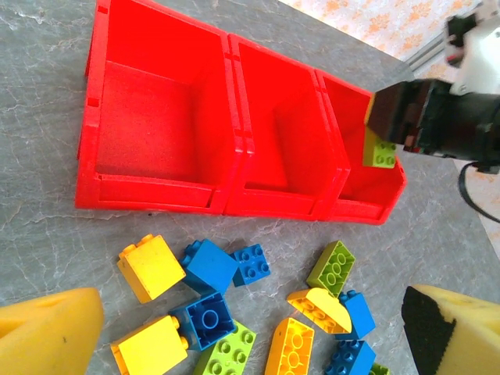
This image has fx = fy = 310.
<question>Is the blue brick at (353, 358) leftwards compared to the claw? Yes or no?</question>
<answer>no</answer>
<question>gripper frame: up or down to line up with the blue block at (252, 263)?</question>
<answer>In gripper coordinates, the vertical direction toward the blue block at (252, 263) is down.</answer>
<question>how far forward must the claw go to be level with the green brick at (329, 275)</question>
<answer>The remaining forward travel before the fingers are even with the green brick at (329, 275) is 195 millimetres.</answer>
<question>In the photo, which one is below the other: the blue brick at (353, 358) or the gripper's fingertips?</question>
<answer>The blue brick at (353, 358) appears below the gripper's fingertips in the photo.</answer>
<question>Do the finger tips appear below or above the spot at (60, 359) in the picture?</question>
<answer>In the picture, the finger tips are above the spot at (60, 359).</answer>
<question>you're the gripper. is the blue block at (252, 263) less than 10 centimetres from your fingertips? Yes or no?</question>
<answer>no</answer>
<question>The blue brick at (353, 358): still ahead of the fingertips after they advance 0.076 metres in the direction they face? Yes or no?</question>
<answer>yes</answer>
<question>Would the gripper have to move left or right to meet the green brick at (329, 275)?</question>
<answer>To center on the green brick at (329, 275), the arm must translate right.</answer>
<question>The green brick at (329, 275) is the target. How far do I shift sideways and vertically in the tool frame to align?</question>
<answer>Aligning the claw with the green brick at (329, 275) in gripper coordinates takes 87 millimetres right and 162 millimetres down.</answer>
